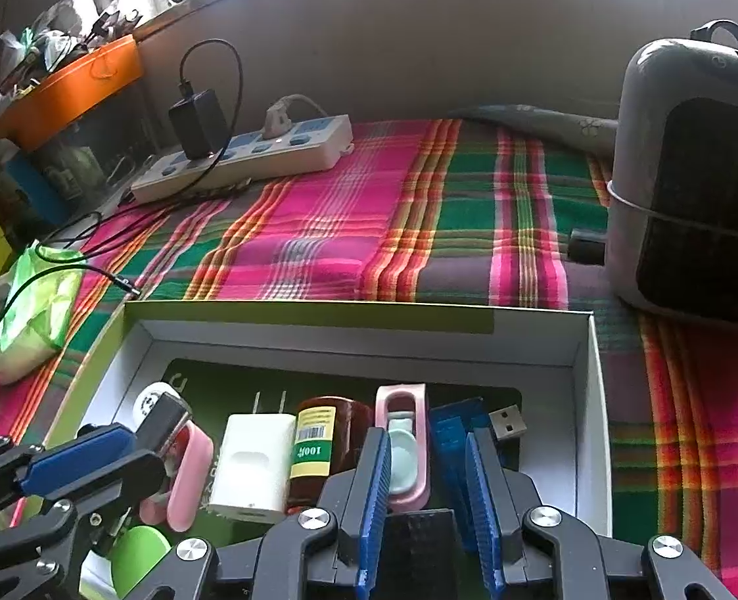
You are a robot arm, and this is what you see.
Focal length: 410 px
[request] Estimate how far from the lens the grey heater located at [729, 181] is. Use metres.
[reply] 0.101 m
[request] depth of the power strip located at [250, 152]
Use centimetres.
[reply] 35.6 cm
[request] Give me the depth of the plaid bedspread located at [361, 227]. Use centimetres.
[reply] 26.7 cm
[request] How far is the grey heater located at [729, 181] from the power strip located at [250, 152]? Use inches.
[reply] 14.4 in
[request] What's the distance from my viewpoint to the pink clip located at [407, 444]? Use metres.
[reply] 0.128 m
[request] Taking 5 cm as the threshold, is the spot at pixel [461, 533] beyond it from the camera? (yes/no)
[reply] Yes
